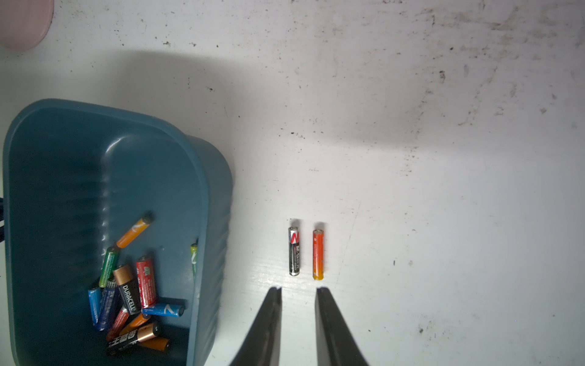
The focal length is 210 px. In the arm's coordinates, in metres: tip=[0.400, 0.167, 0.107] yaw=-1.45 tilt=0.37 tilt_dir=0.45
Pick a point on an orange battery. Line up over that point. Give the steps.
Orange battery: at (317, 255)
Spot straight below the gripper: (307, 228)
Gap right in the image ≈ 0.010 m
Gap up in the image ≈ -0.021 m
Image right, in the arm's axes = (cos(yaw), sin(yaw)) = (cos(-1.45), sin(-1.45)) = (0.121, -0.993)
Image up, in the arm's axes = (-sin(yaw), cos(yaw)) = (0.993, 0.121)
Move = gap right × image right + gap up × image up = 0.010 × (0.121, -0.993) + (-0.021) × (0.993, 0.121) = (-0.020, -0.012) m
New position = tip + move = (0.400, 0.167) + (-0.020, -0.012) = (0.380, 0.155) m
Distance to move = √((-0.020)² + (-0.012)²) = 0.023 m
Lined up to begin with (within 0.02 m)? 0.023 ≥ 0.02, so no
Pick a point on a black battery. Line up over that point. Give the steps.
Black battery: at (295, 250)
Spot straight below the gripper: (307, 228)
Gap right in the image ≈ -0.010 m
Gap up in the image ≈ -0.019 m
Image right, in the arm's axes = (cos(yaw), sin(yaw)) = (cos(-1.45), sin(-1.45)) = (0.121, -0.993)
Image up, in the arm's axes = (-sin(yaw), cos(yaw)) = (0.993, 0.121)
Move = gap right × image right + gap up × image up = -0.010 × (0.121, -0.993) + (-0.019) × (0.993, 0.121) = (-0.020, 0.008) m
New position = tip + move = (0.400, 0.167) + (-0.020, 0.008) = (0.380, 0.175) m
Distance to move = √((-0.020)² + 0.008²) = 0.022 m
Lined up to begin with (within 0.02 m)? 0.022 ≥ 0.02, so no
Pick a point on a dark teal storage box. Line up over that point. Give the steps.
Dark teal storage box: at (62, 159)
Spot straight below the gripper: (307, 228)
Gap right in the image ≈ -0.215 m
Gap up in the image ≈ 0.058 m
Image right, in the arm's axes = (cos(yaw), sin(yaw)) = (cos(-1.45), sin(-1.45)) = (0.121, -0.993)
Image up, in the arm's axes = (-sin(yaw), cos(yaw)) = (0.993, 0.121)
Move = gap right × image right + gap up × image up = -0.215 × (0.121, -0.993) + 0.058 × (0.993, 0.121) = (0.032, 0.221) m
New position = tip + move = (0.400, 0.167) + (0.032, 0.221) = (0.432, 0.388) m
Distance to move = √(0.032² + 0.221²) = 0.223 m
Lined up to begin with (within 0.02 m)? 0.223 ≥ 0.02, so no
